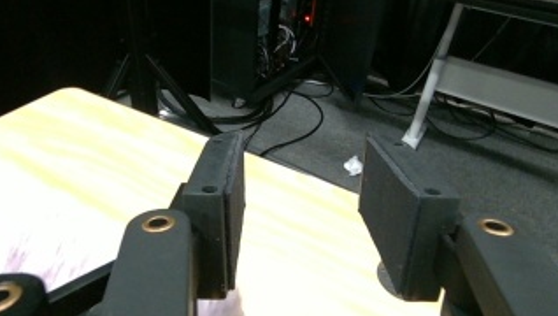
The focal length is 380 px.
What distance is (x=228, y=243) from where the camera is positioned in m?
0.079

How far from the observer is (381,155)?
0.305 ft

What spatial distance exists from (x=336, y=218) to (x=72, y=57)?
124.9 centimetres

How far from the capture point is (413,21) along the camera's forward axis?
1755 millimetres

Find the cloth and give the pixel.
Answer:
[9, 211]

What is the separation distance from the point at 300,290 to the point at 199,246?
0.938 ft

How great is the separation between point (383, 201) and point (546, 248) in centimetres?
143.6

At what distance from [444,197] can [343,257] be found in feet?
1.027

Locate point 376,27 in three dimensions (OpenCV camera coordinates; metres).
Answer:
(0.354, -0.476, 1.382)

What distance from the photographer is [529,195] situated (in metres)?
1.420

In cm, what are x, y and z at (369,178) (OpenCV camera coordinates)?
(2.4, 0.5, 10.1)

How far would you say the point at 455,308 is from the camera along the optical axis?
7.2cm

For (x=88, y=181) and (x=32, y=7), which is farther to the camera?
(x=32, y=7)

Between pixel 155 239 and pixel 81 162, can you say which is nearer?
pixel 155 239

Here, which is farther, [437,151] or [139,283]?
[437,151]

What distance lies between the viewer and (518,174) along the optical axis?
1516 mm

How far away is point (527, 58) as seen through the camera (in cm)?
161.3

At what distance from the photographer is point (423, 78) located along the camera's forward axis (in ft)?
5.938
